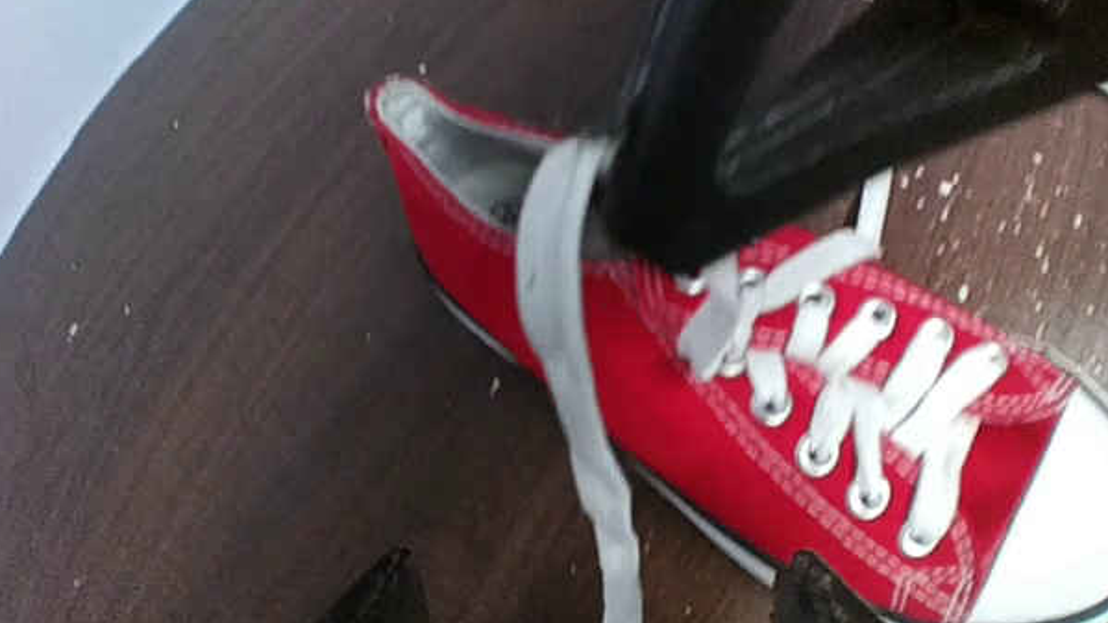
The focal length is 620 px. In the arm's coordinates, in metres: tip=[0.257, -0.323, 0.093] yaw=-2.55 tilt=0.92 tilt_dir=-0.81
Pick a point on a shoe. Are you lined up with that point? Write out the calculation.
Shoe: pixel (812, 405)
Where the gripper would land if lowered straight down: (661, 573)
Error right in the image: about 0.042 m
Error up in the image: about 0.038 m
Image right, in the arm's axes = (cos(yaw), sin(yaw)) = (cos(-2.55), sin(-2.55)) = (-0.830, -0.558)
Image up, in the arm's axes = (-sin(yaw), cos(yaw)) = (0.558, -0.830)
Move = error right * image right + error up * image up = 0.042 * (-0.830, -0.558) + 0.038 * (0.558, -0.830) = (-0.014, -0.055) m
Goal = tip + move = (0.257, -0.323) + (-0.014, -0.055) = (0.243, -0.378) m
Distance to move = sqrt((-0.014)^2 + (-0.055)^2) = 0.057 m
Lined up (within 0.02 m)? 0.057 >= 0.02, so no
